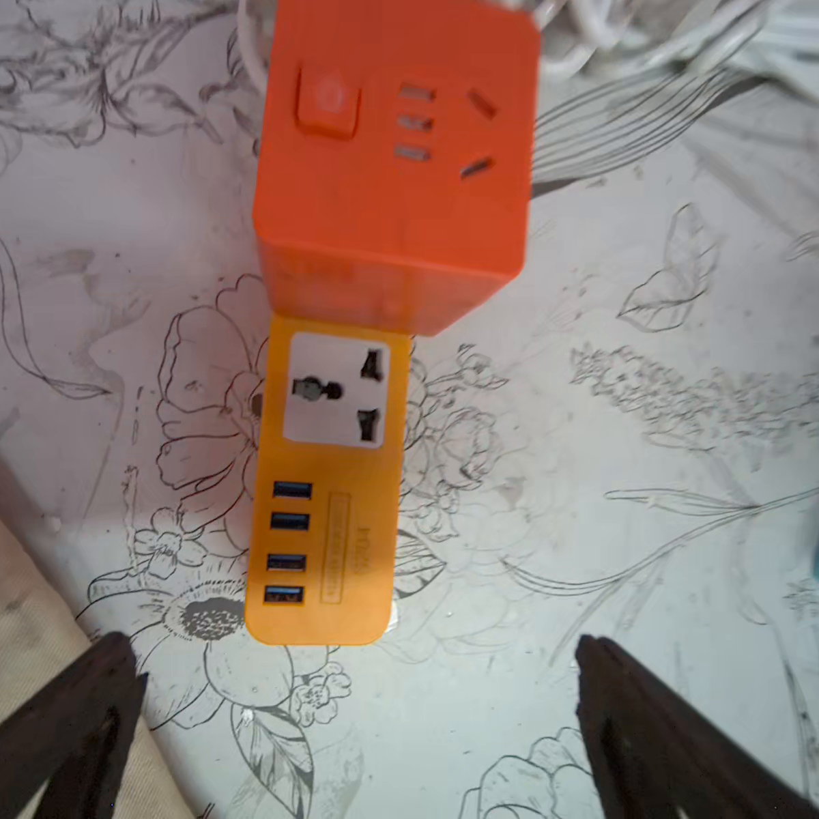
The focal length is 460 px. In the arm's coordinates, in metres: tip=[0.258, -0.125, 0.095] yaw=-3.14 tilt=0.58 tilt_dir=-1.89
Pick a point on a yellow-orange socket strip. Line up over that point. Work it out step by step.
Yellow-orange socket strip: at (329, 482)
Spot straight below the gripper: (333, 593)
Offset right in the image ≈ -0.001 m
Offset up in the image ≈ 0.032 m
Image right, in the arm's axes = (cos(yaw), sin(yaw)) = (cos(-3.14), sin(-3.14)) = (-1.000, -0.002)
Image up, in the arm's axes = (-sin(yaw), cos(yaw)) = (0.002, -1.000)
Move = offset right * image right + offset up * image up = -0.001 * (-1.000, -0.002) + 0.032 * (0.002, -1.000) = (0.001, -0.032) m
Goal = tip + move = (0.258, -0.125) + (0.001, -0.032) = (0.259, -0.157) m
Distance to move = sqrt(0.001^2 + (-0.032)^2) = 0.032 m
Lined up to begin with (within 0.02 m)? 0.032 >= 0.02, so no
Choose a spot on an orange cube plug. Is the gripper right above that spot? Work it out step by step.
Orange cube plug: at (393, 162)
Spot straight below the gripper: (333, 593)
Offset right in the image ≈ 0.005 m
Offset up in the image ≈ 0.096 m
Image right, in the arm's axes = (cos(yaw), sin(yaw)) = (cos(-3.14), sin(-3.14)) = (-1.000, -0.002)
Image up, in the arm's axes = (-sin(yaw), cos(yaw)) = (0.002, -1.000)
Move = offset right * image right + offset up * image up = 0.005 * (-1.000, -0.002) + 0.096 * (0.002, -1.000) = (-0.005, -0.096) m
Goal = tip + move = (0.258, -0.125) + (-0.005, -0.096) = (0.253, -0.221) m
Distance to move = sqrt((-0.005)^2 + (-0.096)^2) = 0.096 m
Lined up (within 0.02 m)? 0.096 >= 0.02, so no
